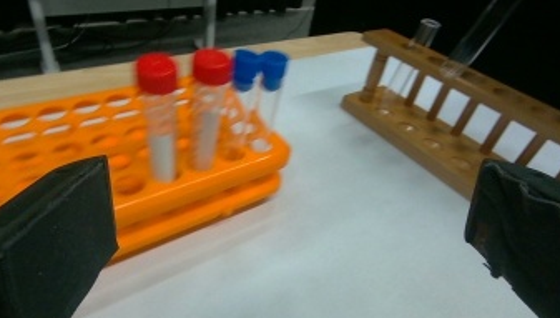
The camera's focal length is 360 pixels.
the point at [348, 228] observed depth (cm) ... 27
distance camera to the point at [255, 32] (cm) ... 221
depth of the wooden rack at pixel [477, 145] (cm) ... 36
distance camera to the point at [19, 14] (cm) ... 168
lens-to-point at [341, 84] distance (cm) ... 45
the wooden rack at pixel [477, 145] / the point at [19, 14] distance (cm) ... 211
